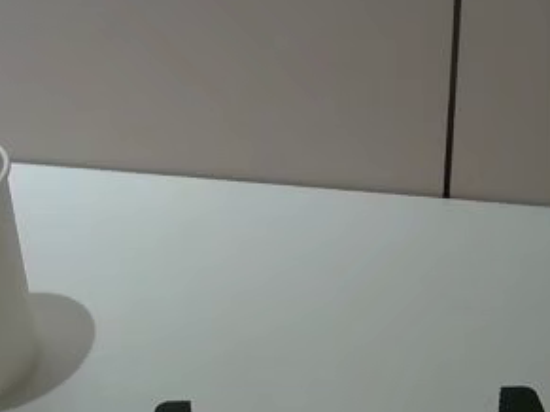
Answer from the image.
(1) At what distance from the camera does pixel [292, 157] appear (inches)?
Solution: Maybe 20.6 inches.
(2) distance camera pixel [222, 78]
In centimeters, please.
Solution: It's about 50.2 centimeters away.
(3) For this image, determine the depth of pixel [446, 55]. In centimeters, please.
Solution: Around 45.3 centimeters.
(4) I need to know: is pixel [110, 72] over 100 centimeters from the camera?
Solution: no
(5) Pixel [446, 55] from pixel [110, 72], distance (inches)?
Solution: My estimate is 9.0 inches.
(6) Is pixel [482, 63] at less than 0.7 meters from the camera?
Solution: yes
